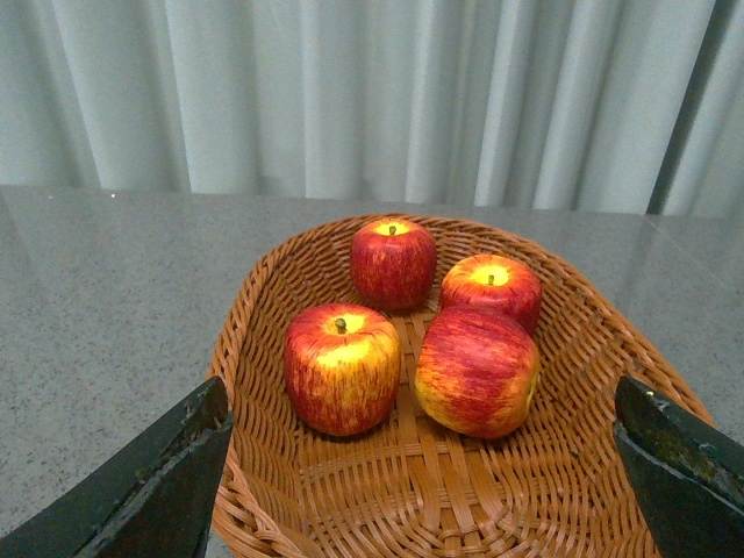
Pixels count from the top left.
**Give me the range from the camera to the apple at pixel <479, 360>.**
0.237 metres

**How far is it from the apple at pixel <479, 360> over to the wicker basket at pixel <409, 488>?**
0.075 metres

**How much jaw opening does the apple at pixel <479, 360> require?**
0.062 metres

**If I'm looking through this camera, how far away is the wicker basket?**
0.239 metres

